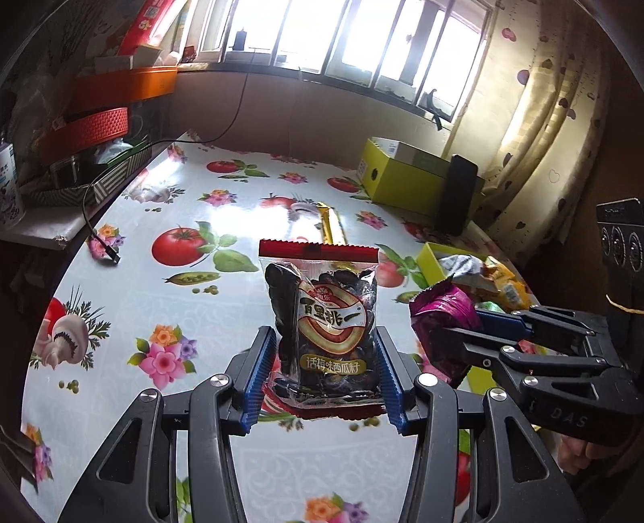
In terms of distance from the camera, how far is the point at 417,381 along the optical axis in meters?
0.08

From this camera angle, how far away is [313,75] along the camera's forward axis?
504 mm

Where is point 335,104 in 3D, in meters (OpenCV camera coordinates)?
(0.042, -0.446, 0.559)

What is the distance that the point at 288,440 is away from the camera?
0.14m

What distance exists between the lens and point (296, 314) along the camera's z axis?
0.355 ft

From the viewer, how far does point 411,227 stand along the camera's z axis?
0.43 meters

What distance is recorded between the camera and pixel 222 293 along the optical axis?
0.22 metres

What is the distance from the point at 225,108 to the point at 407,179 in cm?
50.2

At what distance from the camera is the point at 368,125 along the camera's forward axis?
603mm

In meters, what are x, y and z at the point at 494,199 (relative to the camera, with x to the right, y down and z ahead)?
(0.591, -0.240, 0.660)

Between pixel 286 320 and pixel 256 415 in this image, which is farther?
pixel 286 320

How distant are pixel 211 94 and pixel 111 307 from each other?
0.60 m

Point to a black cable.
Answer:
(112,253)

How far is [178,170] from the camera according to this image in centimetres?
36.8

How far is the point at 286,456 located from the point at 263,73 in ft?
2.42

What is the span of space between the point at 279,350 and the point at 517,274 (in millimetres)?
549

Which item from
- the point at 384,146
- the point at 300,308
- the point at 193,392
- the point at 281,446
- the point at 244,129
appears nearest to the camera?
the point at 193,392

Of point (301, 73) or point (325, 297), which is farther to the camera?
point (301, 73)

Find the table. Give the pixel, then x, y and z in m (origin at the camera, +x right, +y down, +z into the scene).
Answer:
[133,314], at (-0.167, 0.040, 0.172)

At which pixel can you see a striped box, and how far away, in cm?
[117, 177], 30.2 cm
